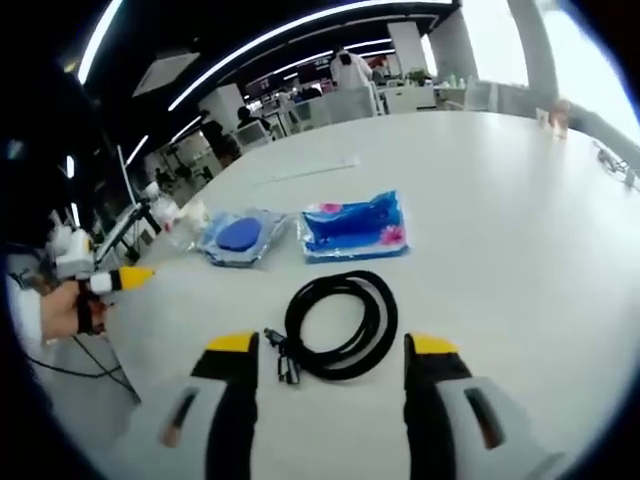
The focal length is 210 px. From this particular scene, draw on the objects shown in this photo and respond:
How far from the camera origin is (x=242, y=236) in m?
0.341

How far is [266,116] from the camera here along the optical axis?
3053 millimetres

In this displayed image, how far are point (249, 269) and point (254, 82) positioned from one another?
3771mm

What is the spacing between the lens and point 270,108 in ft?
9.907

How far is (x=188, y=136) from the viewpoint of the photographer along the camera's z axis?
13.408ft

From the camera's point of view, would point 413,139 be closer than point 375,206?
No

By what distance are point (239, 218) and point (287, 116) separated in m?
3.755

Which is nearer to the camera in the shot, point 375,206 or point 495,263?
point 495,263

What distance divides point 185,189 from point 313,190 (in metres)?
5.434

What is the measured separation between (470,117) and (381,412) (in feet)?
3.106

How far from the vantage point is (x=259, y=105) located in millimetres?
2988

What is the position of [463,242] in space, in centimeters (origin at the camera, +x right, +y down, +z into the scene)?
(15.7, -0.1, 21.0)

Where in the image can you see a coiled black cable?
(342,324)

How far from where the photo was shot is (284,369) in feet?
0.534

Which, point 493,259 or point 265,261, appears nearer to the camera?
point 493,259

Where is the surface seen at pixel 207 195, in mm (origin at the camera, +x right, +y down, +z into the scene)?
(-471, -185, 699)

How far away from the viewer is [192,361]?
19.1cm

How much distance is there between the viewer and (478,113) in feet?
2.040

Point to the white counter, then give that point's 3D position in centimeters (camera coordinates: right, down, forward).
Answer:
[500, 230], at (21.6, -1.6, 20.0)
